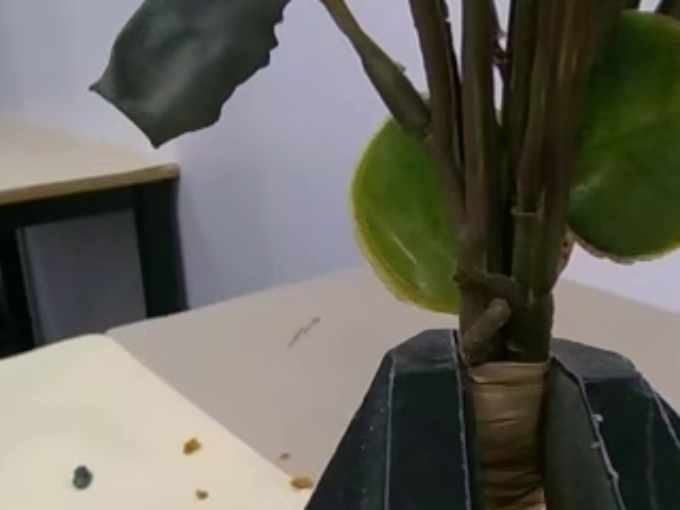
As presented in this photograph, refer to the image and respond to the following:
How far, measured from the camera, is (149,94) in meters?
0.113

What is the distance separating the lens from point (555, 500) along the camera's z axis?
0.086m

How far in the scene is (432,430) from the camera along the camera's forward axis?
0.243 ft

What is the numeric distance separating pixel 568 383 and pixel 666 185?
0.085 feet

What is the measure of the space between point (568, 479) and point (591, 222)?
31mm

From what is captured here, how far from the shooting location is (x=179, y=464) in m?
0.532

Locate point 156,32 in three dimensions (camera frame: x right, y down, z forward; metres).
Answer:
(-0.024, -0.029, 0.114)

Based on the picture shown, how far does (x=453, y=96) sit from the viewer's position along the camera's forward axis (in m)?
0.095

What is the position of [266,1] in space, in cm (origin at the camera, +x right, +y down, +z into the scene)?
(-1.0, -3.4, 11.4)

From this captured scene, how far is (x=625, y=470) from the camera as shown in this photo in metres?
0.066

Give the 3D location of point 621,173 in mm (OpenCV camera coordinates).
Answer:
(32, -9, 93)

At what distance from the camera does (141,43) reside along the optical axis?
11.4 centimetres

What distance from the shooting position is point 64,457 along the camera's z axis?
545 millimetres

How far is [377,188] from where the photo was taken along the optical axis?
0.104 metres
